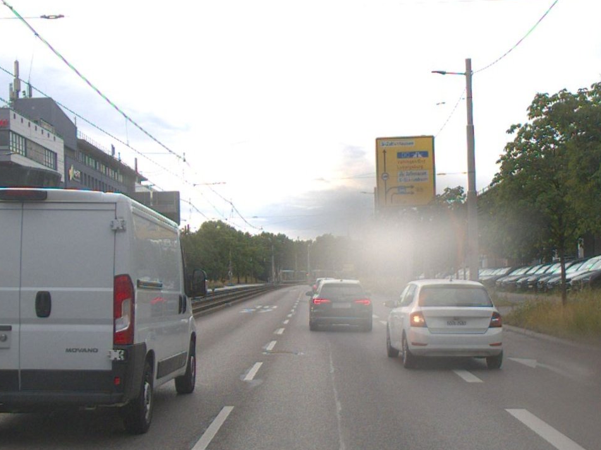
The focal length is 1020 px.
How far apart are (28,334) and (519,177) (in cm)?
2427

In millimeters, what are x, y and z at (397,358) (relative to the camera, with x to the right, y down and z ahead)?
(1811, 2357, 18857)

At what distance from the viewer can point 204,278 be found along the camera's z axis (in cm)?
1252

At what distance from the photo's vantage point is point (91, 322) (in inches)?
331

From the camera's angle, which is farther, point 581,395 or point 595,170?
point 595,170

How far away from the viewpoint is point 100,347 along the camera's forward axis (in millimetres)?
8396

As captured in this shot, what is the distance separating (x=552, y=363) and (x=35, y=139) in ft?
38.0

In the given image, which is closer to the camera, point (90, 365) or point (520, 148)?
point (90, 365)

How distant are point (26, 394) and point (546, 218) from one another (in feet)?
75.8

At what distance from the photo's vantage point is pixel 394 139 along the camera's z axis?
187 ft

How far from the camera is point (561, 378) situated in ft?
49.8

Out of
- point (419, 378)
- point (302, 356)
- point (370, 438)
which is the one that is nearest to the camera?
point (370, 438)

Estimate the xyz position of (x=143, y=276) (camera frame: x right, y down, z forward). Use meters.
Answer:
(-1.42, 0.44, 9.25)

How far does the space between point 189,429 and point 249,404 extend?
1.73 m

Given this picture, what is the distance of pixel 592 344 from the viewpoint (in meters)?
20.6

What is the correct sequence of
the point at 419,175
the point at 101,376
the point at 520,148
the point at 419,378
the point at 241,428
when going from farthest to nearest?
1. the point at 419,175
2. the point at 520,148
3. the point at 419,378
4. the point at 241,428
5. the point at 101,376

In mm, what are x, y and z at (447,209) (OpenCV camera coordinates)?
(7478, -759, 51843)

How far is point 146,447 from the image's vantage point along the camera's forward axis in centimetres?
904

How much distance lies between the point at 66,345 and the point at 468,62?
4241 centimetres

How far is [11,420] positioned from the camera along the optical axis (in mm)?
8464

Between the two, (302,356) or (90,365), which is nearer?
(90,365)

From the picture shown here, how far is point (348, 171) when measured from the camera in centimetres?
5699

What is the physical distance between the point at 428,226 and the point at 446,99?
8337mm
